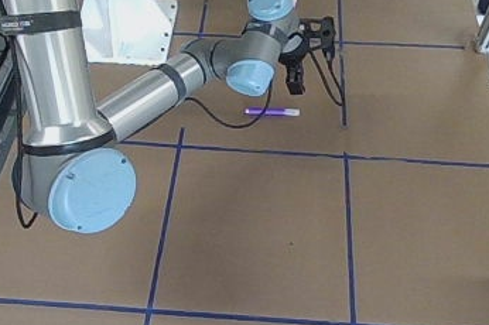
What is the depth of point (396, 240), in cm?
110.9
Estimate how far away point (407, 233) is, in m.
1.122
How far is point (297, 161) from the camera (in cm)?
122.8
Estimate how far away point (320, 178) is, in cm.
120.0
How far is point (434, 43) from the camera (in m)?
1.465
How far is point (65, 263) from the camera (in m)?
1.082
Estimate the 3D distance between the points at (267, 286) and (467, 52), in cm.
88.0
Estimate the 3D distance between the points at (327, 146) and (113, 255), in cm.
55.3
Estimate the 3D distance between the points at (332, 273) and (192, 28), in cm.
81.8
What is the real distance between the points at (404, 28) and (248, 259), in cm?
85.1
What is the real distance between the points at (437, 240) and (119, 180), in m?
0.728
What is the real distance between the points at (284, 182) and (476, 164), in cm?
45.5
